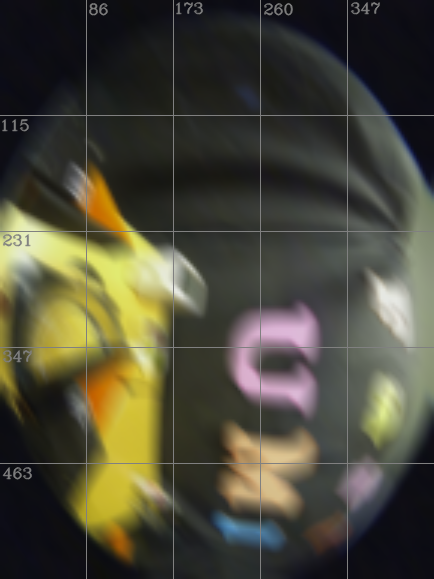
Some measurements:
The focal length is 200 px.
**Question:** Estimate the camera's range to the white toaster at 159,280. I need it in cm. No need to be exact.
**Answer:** Roughly 48cm.

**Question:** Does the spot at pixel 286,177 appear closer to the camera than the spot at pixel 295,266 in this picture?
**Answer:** yes

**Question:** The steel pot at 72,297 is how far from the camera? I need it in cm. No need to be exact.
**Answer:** 24cm, roughly.

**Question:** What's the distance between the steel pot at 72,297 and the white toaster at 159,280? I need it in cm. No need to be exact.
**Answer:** Estimated: 26cm.

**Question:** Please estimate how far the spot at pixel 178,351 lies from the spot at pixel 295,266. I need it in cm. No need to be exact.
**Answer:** That's roughly 57cm.

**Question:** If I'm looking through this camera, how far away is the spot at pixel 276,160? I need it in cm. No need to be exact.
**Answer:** The spot at pixel 276,160 sits about 44cm away.

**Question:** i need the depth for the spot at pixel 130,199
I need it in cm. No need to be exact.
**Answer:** Around 62cm.

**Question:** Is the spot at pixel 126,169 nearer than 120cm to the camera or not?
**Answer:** yes

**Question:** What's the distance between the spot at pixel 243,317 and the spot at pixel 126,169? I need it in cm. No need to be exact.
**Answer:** Roughly 69cm in a straight line.

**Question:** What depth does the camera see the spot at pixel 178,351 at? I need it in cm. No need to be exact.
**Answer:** About 65cm.

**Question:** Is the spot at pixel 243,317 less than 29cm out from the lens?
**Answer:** no

